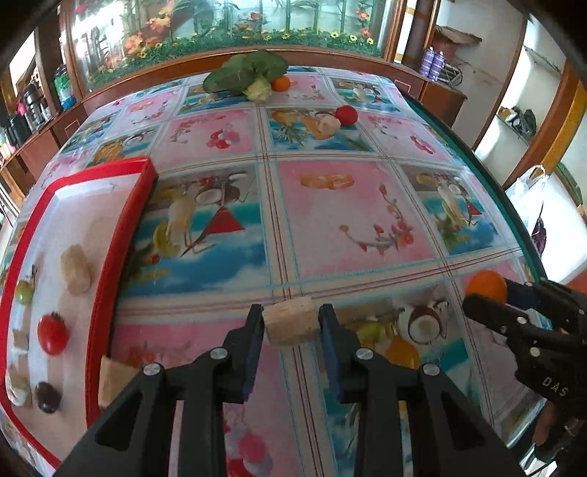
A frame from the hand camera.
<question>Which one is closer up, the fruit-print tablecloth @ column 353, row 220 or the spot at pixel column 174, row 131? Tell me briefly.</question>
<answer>Closer: the fruit-print tablecloth @ column 353, row 220</answer>
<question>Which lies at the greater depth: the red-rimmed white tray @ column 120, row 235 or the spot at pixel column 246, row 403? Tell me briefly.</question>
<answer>The red-rimmed white tray @ column 120, row 235, by depth.</answer>
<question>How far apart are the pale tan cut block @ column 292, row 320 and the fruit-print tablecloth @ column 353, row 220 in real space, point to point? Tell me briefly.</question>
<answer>Close to 0.11 m.</answer>
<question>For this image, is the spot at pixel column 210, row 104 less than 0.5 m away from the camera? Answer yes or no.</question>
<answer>yes</answer>
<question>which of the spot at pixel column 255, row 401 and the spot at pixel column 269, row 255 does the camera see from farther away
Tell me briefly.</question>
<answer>Looks like the spot at pixel column 269, row 255.</answer>
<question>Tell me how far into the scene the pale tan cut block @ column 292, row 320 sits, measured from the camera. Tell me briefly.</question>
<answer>Roughly 0.10 m.</answer>
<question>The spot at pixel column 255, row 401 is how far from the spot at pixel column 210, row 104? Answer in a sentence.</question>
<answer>They're about 0.39 m apart.</answer>
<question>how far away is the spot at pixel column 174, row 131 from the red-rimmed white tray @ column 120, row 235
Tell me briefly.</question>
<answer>Just about 0.20 m.</answer>
